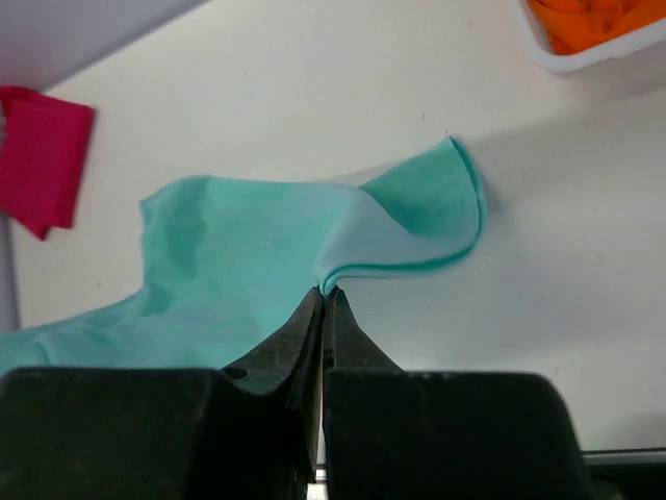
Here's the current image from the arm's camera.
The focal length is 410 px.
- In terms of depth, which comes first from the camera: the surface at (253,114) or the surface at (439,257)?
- the surface at (439,257)
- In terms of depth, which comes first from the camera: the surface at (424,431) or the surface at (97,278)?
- the surface at (424,431)
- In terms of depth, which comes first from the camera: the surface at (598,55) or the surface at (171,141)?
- the surface at (598,55)
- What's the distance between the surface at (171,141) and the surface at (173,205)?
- about 4.0 in
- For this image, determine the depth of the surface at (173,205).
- about 23.8 in
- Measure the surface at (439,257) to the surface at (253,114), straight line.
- about 12.7 in
